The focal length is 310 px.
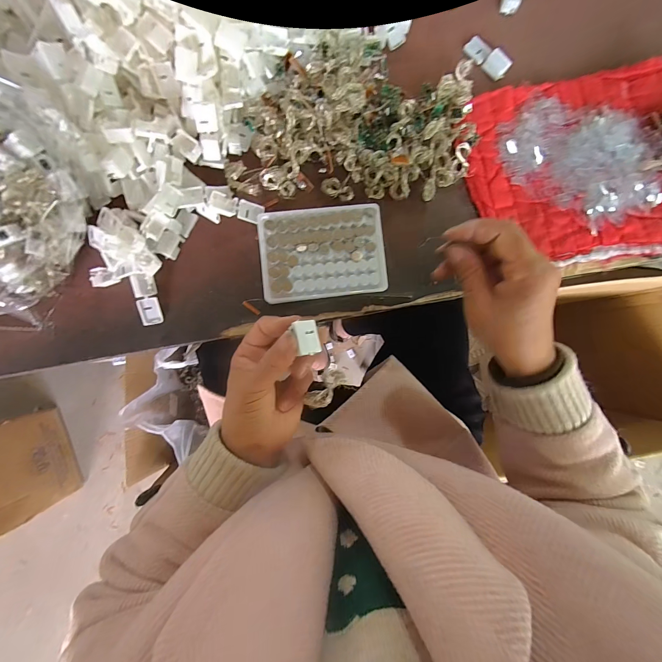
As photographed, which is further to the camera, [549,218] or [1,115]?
[549,218]

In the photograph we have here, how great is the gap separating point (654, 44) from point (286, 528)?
0.647 meters

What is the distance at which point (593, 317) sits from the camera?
2.655ft

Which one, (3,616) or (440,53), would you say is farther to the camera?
(3,616)

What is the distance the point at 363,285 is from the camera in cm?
33.6

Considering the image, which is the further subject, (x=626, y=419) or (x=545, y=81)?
(x=626, y=419)

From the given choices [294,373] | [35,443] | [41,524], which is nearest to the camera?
[294,373]

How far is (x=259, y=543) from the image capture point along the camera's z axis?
8.39 inches

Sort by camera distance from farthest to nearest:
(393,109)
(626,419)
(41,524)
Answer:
1. (41,524)
2. (626,419)
3. (393,109)

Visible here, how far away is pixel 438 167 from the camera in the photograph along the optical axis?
350 mm

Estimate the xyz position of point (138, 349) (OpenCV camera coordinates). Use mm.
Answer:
(-207, 19, 335)

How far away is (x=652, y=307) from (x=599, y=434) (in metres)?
0.608

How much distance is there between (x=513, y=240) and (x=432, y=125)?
0.573 ft

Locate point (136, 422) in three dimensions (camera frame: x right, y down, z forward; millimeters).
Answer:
(-437, 206, 700)

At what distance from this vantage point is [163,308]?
0.336 meters

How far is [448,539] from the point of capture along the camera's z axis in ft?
0.574

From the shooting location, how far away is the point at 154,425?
29.22 inches

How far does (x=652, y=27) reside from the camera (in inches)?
14.73

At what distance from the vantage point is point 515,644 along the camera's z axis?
0.443 feet

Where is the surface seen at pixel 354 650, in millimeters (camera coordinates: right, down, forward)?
(12, 167, 163)

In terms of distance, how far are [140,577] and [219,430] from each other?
0.136m

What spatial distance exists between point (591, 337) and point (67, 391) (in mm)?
1544

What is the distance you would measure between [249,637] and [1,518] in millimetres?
972
